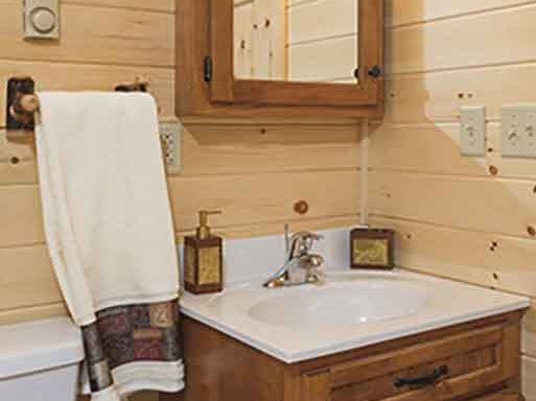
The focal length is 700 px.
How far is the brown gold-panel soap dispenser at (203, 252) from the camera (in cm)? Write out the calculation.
Edge pixels: (203, 210), (202, 294)
Actual size ≈ 19.7 cm
Size in pixels = √((203 - 202)² + (294 - 210)²) = 84 px
Distance = focal length × actual size / size in pixels = 700 × 19.7 / 84 = 164.2 cm
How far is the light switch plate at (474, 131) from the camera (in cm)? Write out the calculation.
Edge pixels: (472, 106), (472, 156)
Actual size ≈ 12.3 cm
Size in pixels = 156 - 106 = 50 px
Distance = focal length × actual size / size in pixels = 700 × 12.3 / 50 = 172.2 cm
